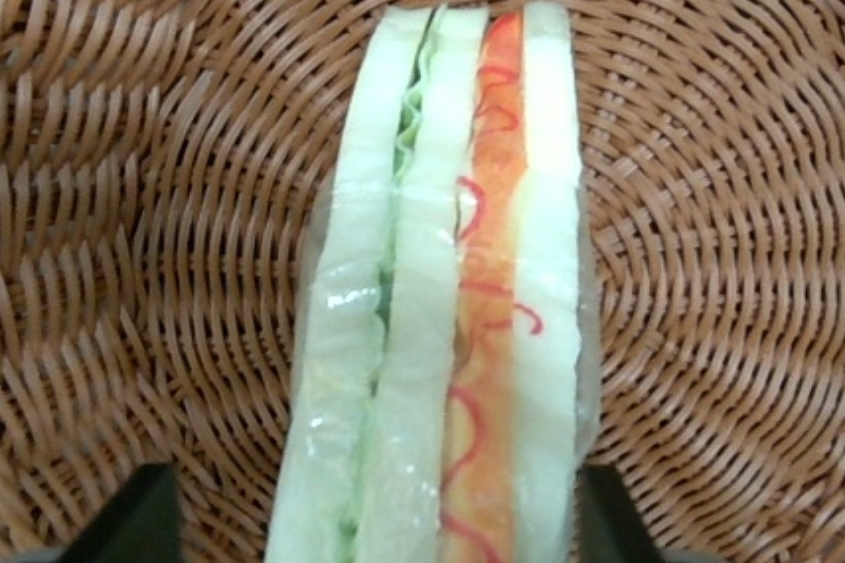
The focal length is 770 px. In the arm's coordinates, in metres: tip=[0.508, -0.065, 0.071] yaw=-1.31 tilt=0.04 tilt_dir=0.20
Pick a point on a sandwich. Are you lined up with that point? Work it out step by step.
Sandwich: at (447, 350)
Going straight down, the gripper lands at: (385, 486)
Error right in the image ≈ 0.013 m
Error up in the image ≈ 0.036 m
Image right, in the arm's axes = (cos(yaw), sin(yaw)) = (cos(-1.31), sin(-1.31)) = (0.258, -0.966)
Image up, in the arm's axes = (-sin(yaw), cos(yaw)) = (0.966, 0.258)
Move = error right × image right + error up × image up = 0.013 × (0.258, -0.966) + 0.036 × (0.966, 0.258) = (0.038, -0.003) m
Target = tip + move = (0.508, -0.065) + (0.038, -0.003) = (0.546, -0.068) m
Length of the move = √(0.038² + (-0.003)²) = 0.038 m
Lined up (within 0.02 m)? 0.038 ≥ 0.02, so no
